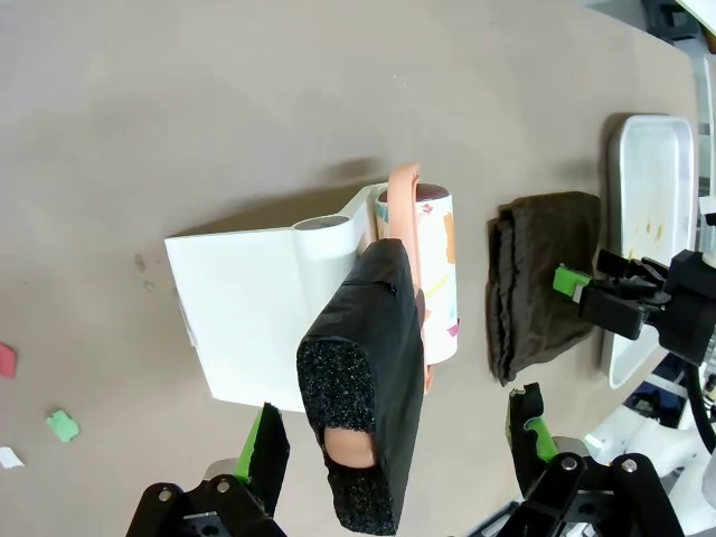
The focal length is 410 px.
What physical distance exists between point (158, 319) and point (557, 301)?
1.136 feet

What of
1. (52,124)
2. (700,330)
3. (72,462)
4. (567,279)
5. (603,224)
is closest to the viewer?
(52,124)

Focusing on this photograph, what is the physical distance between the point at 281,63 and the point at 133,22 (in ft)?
0.294

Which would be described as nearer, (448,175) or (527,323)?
(448,175)

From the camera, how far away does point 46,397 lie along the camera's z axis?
184 millimetres

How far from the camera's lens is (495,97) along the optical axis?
289 millimetres

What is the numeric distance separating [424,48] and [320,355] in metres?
0.239

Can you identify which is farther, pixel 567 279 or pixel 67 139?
pixel 567 279

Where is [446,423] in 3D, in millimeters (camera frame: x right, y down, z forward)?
(81, 136, 348)

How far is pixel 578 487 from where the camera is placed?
80mm

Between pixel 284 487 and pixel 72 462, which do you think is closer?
pixel 72 462

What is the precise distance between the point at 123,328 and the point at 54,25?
17.7cm

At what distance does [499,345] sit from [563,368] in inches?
5.91

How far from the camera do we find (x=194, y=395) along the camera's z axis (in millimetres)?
231

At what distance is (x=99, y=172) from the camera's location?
0.584 ft

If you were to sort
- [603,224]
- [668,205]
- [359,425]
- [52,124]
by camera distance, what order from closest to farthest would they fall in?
[359,425], [52,124], [603,224], [668,205]

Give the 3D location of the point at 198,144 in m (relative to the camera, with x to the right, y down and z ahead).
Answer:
(-0.086, -0.070, 0.200)

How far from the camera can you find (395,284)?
13.4 centimetres

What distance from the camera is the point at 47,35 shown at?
142 mm

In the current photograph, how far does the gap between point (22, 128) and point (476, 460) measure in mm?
472

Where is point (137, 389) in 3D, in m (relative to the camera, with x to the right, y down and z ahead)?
(-0.133, 0.069, 0.212)

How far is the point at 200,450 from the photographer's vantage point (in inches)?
9.46

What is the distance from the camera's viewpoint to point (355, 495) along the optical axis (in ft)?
0.386
